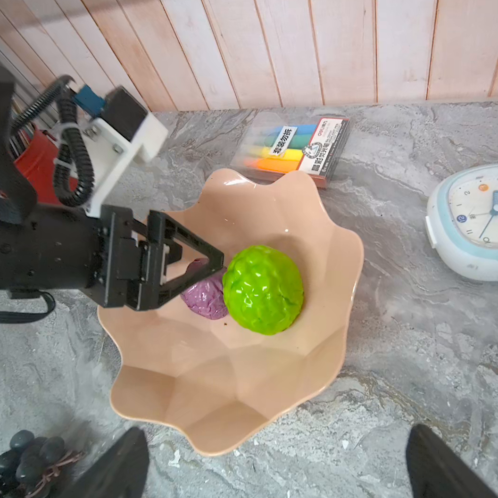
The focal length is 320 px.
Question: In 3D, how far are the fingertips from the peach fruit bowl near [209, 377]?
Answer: 21.6 centimeters

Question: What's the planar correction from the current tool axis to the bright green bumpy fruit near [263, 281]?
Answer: left by 0.7 centimeters, then down by 4.5 centimeters

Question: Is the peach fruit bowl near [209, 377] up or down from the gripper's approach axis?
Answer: down

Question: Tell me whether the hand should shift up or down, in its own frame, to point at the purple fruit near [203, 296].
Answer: down

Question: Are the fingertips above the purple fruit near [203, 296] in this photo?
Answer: no

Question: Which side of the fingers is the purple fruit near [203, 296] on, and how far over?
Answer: left by 6.4 centimeters

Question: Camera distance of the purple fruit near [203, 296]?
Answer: 30.1 centimeters

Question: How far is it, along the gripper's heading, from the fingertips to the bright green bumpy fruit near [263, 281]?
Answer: 16.9 centimeters

